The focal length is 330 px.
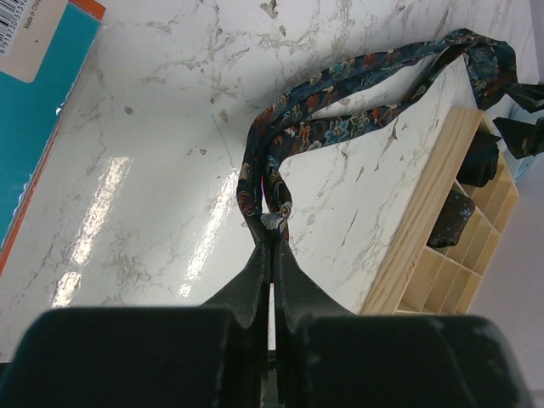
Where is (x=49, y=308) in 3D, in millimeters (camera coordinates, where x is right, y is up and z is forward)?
(-157, -71, 227)

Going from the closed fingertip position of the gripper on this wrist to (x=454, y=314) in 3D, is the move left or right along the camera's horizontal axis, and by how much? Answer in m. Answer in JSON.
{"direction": "right", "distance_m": 0.020}

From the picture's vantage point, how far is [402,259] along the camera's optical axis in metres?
0.52

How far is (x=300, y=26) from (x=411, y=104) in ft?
0.70

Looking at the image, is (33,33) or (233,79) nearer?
(33,33)

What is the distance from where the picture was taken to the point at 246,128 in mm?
288

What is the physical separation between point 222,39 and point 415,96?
0.29 meters

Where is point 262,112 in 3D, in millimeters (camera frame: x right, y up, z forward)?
(-13, 82, 293)

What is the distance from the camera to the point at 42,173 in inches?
7.86

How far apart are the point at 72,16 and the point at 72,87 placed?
31 mm

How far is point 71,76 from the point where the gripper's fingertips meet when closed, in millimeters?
126

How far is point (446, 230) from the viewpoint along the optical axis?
1.613 feet

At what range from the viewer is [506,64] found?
51.2 centimetres

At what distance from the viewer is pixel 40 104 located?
0.505 ft

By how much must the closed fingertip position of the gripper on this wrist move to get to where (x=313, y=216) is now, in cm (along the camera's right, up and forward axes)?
(4.4, 0.6, 23.6)

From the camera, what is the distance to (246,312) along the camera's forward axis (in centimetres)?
7.3

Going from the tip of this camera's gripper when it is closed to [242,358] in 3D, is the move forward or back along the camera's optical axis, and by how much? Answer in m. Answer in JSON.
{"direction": "back", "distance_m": 0.100}

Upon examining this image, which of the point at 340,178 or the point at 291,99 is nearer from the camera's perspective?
the point at 291,99

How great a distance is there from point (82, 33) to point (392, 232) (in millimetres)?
478

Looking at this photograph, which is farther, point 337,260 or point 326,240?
point 337,260

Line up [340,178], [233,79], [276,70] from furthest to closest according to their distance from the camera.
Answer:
[340,178]
[276,70]
[233,79]

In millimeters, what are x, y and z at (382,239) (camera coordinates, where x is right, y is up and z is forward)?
(162, -52, 512)

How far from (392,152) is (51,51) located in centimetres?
40.0

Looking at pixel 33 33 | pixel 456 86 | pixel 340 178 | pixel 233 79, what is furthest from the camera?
pixel 456 86

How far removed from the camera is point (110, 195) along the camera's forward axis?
0.23 m

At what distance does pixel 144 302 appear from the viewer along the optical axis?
0.28 meters

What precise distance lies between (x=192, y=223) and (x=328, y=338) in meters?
0.26
